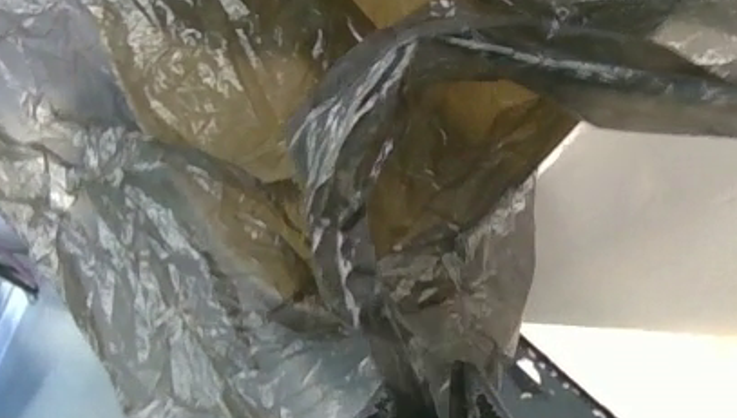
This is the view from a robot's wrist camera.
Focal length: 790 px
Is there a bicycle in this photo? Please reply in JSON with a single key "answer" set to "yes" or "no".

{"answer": "no"}

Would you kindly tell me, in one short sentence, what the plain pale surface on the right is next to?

It is next to the crumpled translucent plastic.

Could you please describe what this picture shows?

A close-up view shows crinkled, shiny, see-through grey plastic with brownish-yellow material visible through it, beside a plain pale surface.

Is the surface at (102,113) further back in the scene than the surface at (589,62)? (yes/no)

yes

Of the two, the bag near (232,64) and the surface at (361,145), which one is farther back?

the bag near (232,64)

